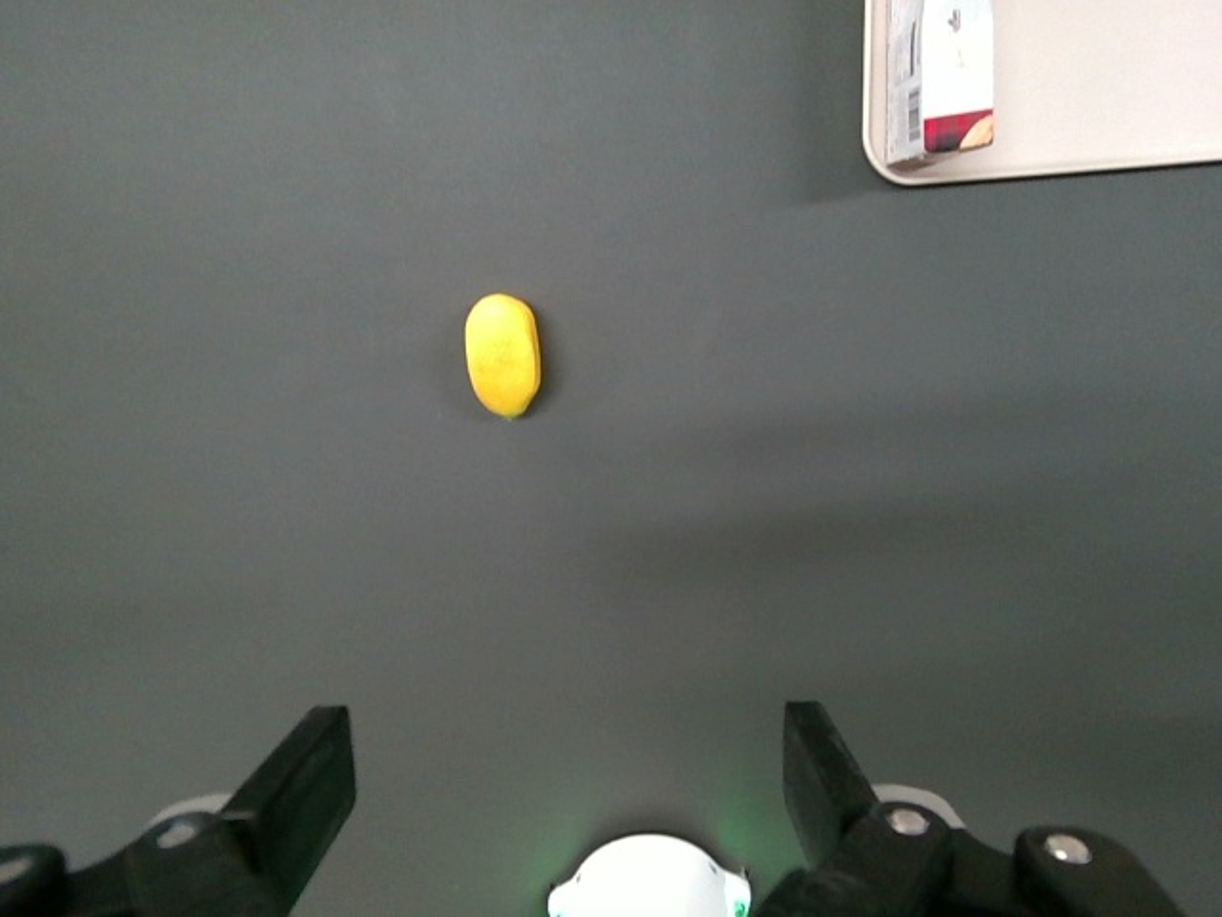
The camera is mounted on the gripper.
[request] To get the tray seen at x=1091, y=134 out of the picture by the longest sideways route, do I slide it left or right? Format: JSON
[reply] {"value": "left"}
[request] After mirroring the image left-to-right, is the tray seen at x=1091, y=134 on the right or left side? Format: JSON
[reply] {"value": "left"}
